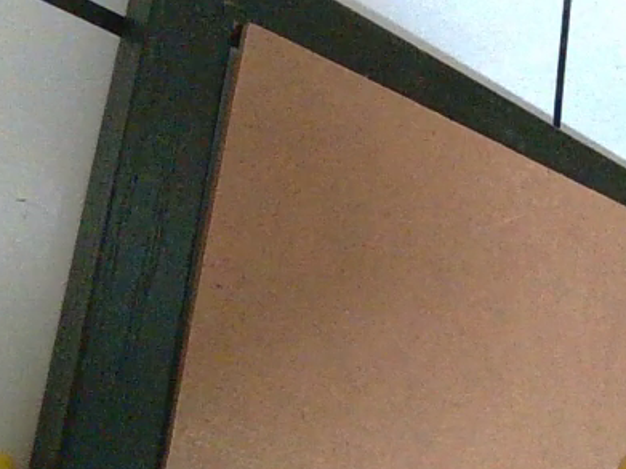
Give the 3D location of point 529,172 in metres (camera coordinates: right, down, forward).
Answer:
(0.060, -0.017, 0.177)

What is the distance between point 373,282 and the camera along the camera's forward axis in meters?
0.139

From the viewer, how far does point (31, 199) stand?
0.336 feet

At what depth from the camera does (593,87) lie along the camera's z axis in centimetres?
21.1

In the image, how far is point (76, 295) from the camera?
100 mm

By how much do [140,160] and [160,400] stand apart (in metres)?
0.040

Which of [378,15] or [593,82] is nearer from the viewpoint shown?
[378,15]

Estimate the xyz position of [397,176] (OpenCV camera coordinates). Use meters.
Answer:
(0.019, -0.013, 0.146)

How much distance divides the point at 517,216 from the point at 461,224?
0.93 inches

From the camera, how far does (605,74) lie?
0.712 feet

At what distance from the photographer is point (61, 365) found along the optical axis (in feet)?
0.321

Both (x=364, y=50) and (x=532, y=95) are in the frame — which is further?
(x=532, y=95)

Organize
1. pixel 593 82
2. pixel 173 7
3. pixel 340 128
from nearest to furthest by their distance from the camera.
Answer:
pixel 173 7
pixel 340 128
pixel 593 82

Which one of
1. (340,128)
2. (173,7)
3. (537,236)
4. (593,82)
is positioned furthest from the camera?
(593,82)

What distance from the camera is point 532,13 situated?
194mm

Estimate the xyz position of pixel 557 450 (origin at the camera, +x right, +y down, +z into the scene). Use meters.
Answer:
(0.069, 0.061, 0.176)

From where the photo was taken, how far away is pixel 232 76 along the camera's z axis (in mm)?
121

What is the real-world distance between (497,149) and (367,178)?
0.157 feet

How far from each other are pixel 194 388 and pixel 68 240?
0.109 ft

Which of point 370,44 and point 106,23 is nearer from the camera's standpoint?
point 106,23

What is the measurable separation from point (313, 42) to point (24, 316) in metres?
0.078

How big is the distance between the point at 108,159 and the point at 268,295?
0.129 feet

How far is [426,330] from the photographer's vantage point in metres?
0.148
